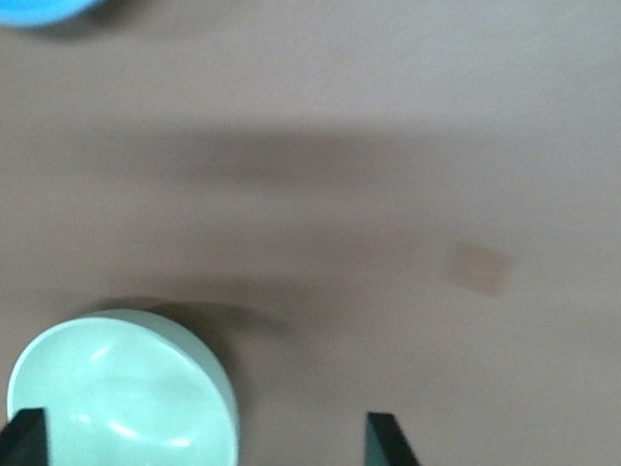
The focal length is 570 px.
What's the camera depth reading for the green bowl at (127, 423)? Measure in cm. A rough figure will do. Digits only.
35
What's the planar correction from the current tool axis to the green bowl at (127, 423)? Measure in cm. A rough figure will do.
6 left, 9 down
